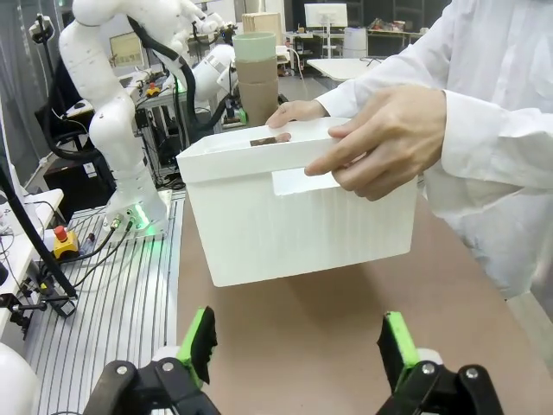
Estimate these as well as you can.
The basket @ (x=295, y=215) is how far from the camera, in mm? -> 352 millimetres
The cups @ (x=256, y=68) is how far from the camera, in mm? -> 568 millimetres
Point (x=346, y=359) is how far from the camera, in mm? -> 430 millimetres
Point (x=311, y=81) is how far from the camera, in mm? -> 4906 millimetres
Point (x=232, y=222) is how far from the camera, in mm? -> 351 millimetres
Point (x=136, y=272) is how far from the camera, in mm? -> 788 millimetres
